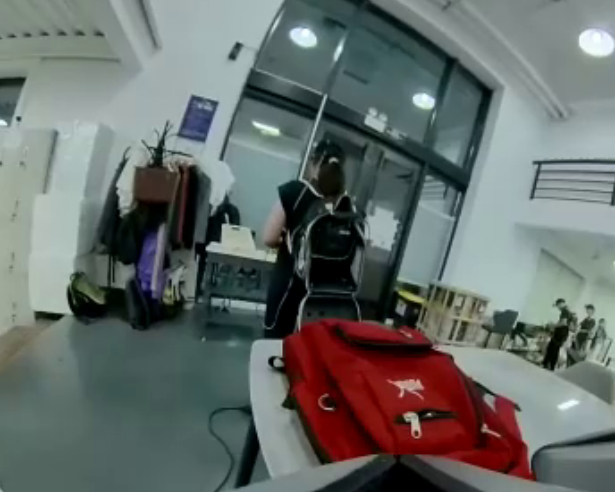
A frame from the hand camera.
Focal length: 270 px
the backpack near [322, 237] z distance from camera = 4 feet.
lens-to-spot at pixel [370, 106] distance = 11 feet.
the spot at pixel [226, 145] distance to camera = 10 feet.
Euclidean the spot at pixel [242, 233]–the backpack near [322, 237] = 5 feet.
